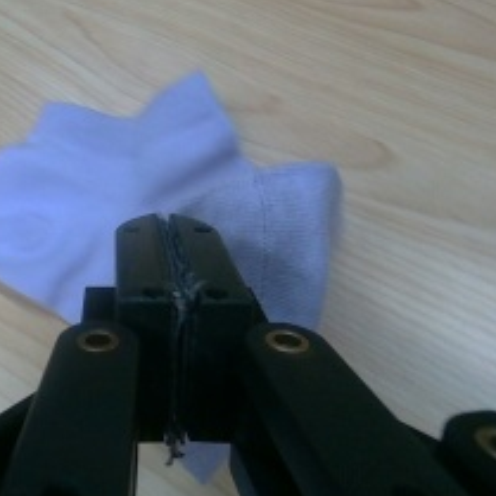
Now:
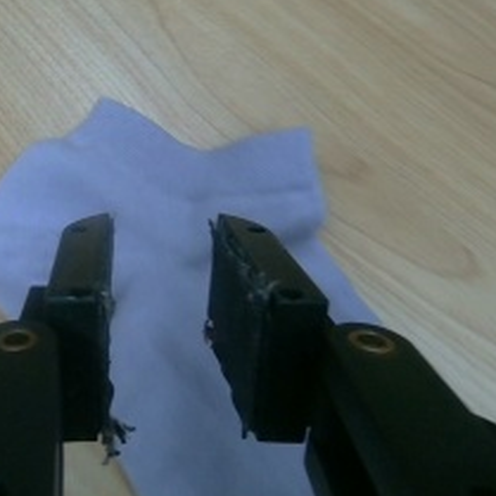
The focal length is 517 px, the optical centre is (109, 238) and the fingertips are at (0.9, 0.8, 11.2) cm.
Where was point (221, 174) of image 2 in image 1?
[144, 129]
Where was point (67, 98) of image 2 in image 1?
[22, 112]
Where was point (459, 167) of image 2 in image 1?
[356, 78]
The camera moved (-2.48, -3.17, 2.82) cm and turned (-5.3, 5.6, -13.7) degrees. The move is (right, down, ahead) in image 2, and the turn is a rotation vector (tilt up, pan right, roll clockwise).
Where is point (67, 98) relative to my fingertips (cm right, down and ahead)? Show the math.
Same point in image 1: (22, 112)
Lens distortion: small
Without the rotation = (22, 112) rotated by (5.3, -5.6, 13.7) degrees = (6, 33)
Shift in y = 33 - 98 = -65 px
Pixels from centre = 33 - 238 = -205 px
Depth = (focal length · move down - pixels from centre · move ahead) / shift = (517 · (-3.17) - (-205) · 2.82) / (-65) = (-1638.89 - (-578.1)) / (-65) = -1060.79 / (-65) = 16.3 cm
Right of the camera = (x - centre x) · depth / focal length = (67 - 109) · 16.3 / 517 = -1.3 cm
Down from the camera = (y - centre y) · depth / focal length = (98 - 238) · 16.3 / 517 = -4.4 cm
Offset = (right, down, depth) - fingertips = (-1.3, -4.4, 16.3) - (0.9, 0.8, 11.2) = (-2.2, -5.2, 5.1) cm
Between the fingers? no
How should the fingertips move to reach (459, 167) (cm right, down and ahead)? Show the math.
Same point in image 1: (356, 78)
Lens distortion: small
Without the rotation = (356, 78) rotated by (5.3, -5.6, 13.7) degrees = (338, 90)
Shift in x = 338 - 459 = -121 px
Pixels from centre = 338 - 109 = 229 px
Depth = (focal length · move right - pixels from centre · move ahead) / shift = (517 · (-2.48) - 229 · 2.82) / (-121) = (-1282.16 - 645.78) / (-121) = -1927.94 / (-121) = 15.9 cm
Right of the camera = (x - centre x) · depth / focal length = (459 - 109) · 15.9 / 517 = 10.8 cm
Down from the camera = (y - centre y) · depth / focal length = (167 - 238) · 15.9 / 517 = -2.2 cm
Offset = (right, down, depth) - fingertips = (10.8, -2.2, 15.9) - (0.9, 0.8, 11.2) = (9.9, -3.0, 4.7) cm
Between the fingers? no
